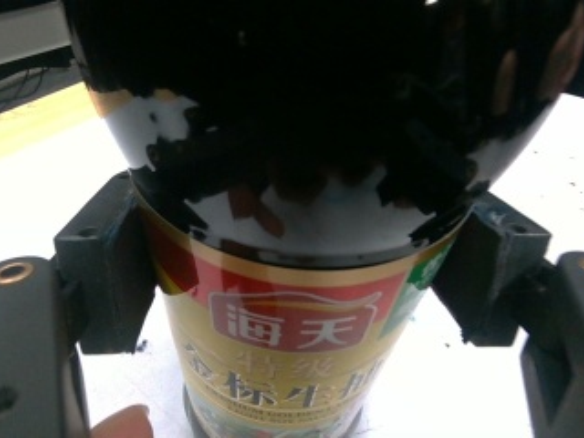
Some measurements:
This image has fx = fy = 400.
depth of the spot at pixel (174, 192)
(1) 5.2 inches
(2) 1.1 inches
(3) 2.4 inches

3

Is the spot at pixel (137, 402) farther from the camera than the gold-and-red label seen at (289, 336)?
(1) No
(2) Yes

2

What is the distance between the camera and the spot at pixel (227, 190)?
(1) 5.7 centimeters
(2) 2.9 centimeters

1

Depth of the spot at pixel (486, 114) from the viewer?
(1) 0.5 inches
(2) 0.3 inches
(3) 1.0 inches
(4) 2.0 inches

4

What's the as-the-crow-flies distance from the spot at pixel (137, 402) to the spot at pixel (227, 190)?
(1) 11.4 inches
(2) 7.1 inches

2

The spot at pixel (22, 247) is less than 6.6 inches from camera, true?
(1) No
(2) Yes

1

